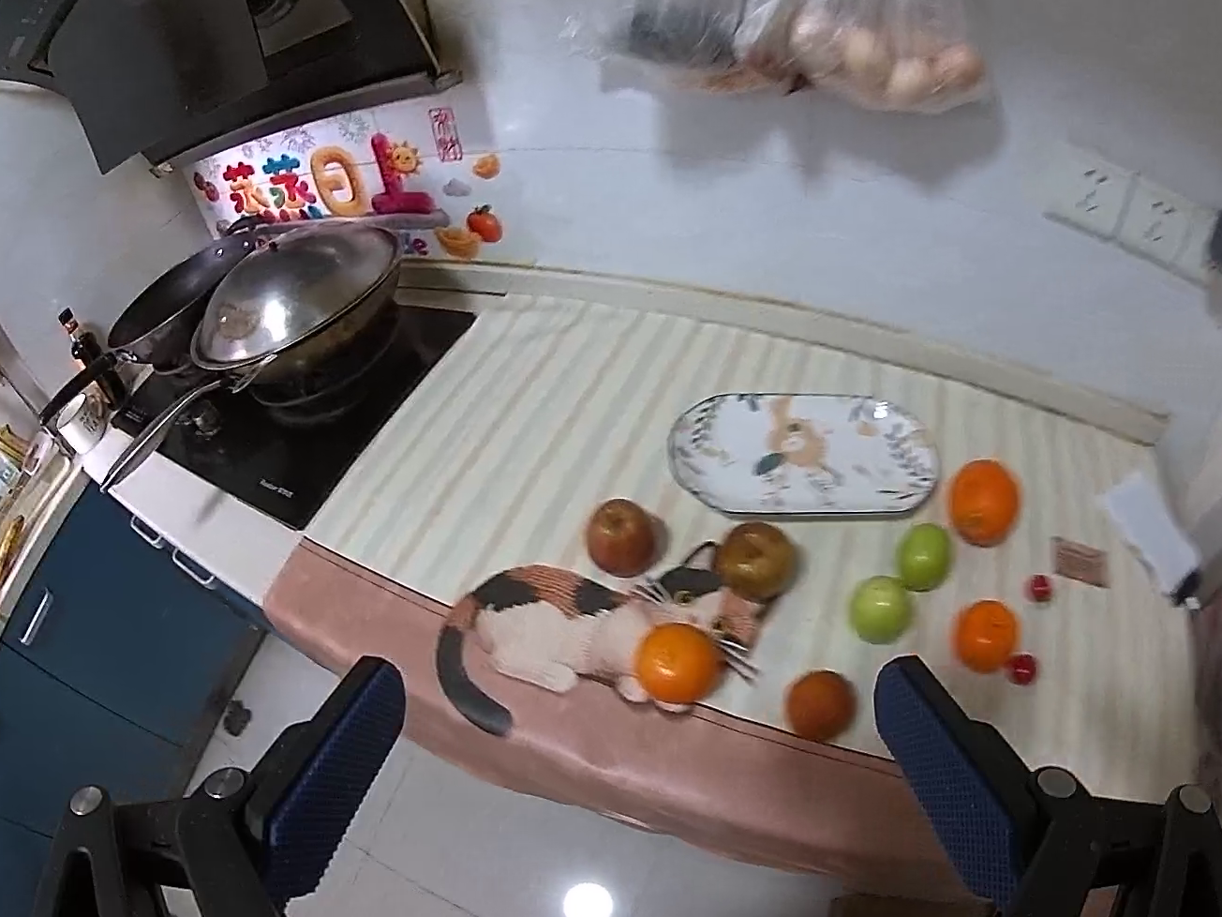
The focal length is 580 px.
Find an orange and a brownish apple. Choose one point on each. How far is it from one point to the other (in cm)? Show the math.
Orange: pixel (984, 492), depth: about 46.6 cm
Brownish apple: pixel (619, 530), depth: about 48.0 cm
Difference in the image plane: about 33.9 cm
Depth difference = 48.0 - 46.6 = 1.4 cm
Distance = sqrt(difference in the image plane^2 + depth difference^2) = sqrt(33.9^2 + 1.4^2) = 33.9 cm
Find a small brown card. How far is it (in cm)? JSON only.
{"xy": [1078, 560], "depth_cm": 47.7}
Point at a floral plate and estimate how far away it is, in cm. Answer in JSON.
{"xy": [750, 454], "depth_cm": 58.6}
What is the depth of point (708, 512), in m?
0.555
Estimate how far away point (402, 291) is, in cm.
87.2
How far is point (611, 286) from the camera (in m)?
0.754
